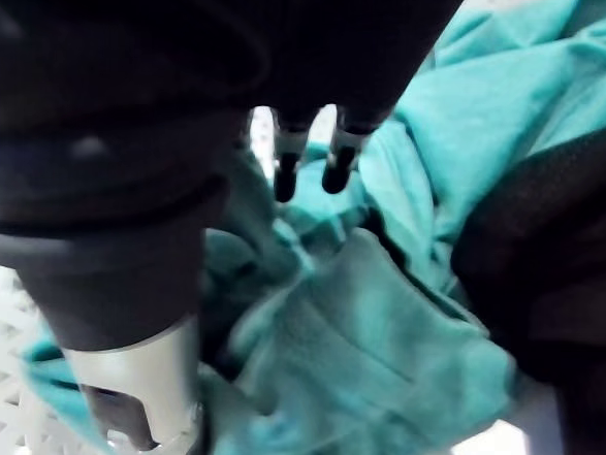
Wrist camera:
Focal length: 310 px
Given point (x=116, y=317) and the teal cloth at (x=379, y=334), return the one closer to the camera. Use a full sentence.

Between point (x=116, y=317) and the teal cloth at (x=379, y=334), the one more in the foreground is point (x=116, y=317).

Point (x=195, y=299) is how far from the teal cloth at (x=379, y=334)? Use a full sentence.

The distance of the teal cloth at (x=379, y=334) from point (x=195, y=299) is about 0.110 m.

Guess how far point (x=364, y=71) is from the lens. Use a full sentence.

From where the picture was taken, point (x=364, y=71) is about 0.069 m away.

